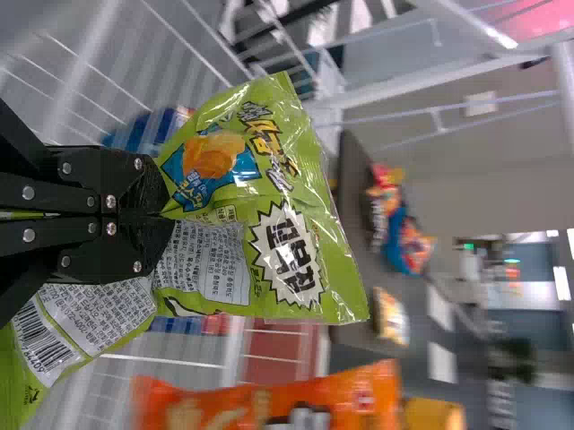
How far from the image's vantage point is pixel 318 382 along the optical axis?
0.943 ft

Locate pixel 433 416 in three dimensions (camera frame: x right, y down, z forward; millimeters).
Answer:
(1107, 1585, 2720)

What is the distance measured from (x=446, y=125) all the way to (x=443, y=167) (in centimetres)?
19.3

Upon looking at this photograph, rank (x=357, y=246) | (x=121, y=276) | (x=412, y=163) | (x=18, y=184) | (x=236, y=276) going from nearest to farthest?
(x=18, y=184) < (x=121, y=276) < (x=236, y=276) < (x=357, y=246) < (x=412, y=163)

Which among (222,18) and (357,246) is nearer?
(357,246)

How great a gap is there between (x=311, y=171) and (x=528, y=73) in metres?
1.744

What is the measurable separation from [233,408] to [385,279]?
4.114ft

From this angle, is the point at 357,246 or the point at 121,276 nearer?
the point at 121,276

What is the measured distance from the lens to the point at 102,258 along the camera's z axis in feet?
0.411

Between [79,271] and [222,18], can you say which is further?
[222,18]

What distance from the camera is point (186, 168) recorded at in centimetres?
18.4

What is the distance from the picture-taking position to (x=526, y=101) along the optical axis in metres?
1.409

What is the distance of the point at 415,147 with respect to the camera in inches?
65.77

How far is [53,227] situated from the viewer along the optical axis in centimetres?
10.5

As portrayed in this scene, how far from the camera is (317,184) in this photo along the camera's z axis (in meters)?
0.208

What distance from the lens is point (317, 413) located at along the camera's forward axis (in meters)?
0.273

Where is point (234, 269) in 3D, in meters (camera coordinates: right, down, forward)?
(-0.028, 0.028, 0.176)

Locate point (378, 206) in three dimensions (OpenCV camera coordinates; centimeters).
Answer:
(33.2, -2.5, 133.7)

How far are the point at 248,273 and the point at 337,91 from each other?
1966 millimetres

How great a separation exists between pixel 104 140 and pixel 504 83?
169.7 centimetres

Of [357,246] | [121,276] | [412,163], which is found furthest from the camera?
[412,163]

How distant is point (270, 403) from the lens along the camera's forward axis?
0.930ft

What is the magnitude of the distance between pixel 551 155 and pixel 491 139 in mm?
224
